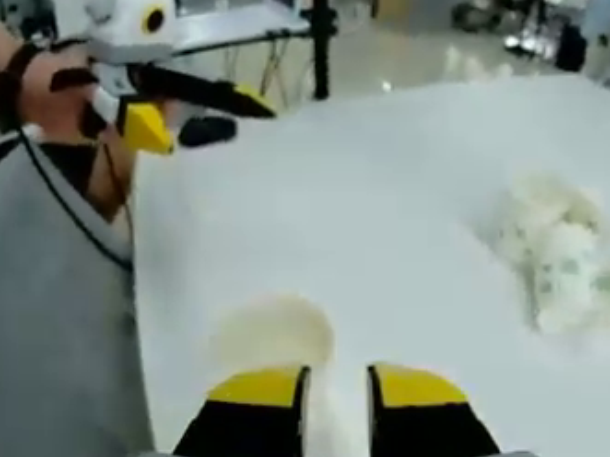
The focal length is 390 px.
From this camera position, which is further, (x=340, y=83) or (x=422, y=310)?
(x=340, y=83)

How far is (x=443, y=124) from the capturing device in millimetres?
621

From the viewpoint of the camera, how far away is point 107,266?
359mm

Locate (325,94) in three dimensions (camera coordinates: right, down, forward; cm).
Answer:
(4.4, -30.1, 84.8)

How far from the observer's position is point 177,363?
0.963ft

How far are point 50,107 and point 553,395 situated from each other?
496 mm

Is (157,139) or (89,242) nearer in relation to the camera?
(157,139)

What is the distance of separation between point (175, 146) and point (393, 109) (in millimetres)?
384

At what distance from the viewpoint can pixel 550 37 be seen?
11.785 ft

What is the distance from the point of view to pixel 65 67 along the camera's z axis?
275mm

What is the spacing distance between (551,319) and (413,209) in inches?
8.15

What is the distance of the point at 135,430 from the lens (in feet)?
0.861

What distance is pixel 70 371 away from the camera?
0.804ft

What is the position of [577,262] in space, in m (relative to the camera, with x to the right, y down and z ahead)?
(0.228, 0.034, 0.272)

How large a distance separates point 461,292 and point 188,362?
0.807 feet

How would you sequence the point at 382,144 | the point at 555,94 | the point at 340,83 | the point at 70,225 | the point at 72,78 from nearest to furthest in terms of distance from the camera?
1. the point at 72,78
2. the point at 70,225
3. the point at 382,144
4. the point at 555,94
5. the point at 340,83

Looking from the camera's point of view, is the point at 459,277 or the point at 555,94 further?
the point at 555,94

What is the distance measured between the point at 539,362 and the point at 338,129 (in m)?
0.457

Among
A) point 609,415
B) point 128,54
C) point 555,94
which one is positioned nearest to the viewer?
point 609,415

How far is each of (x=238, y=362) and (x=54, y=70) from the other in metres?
0.287

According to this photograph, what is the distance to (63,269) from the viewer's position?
0.295 m

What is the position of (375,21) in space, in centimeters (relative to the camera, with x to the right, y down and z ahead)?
(93.0, -282.1, 475.1)

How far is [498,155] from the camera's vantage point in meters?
0.532
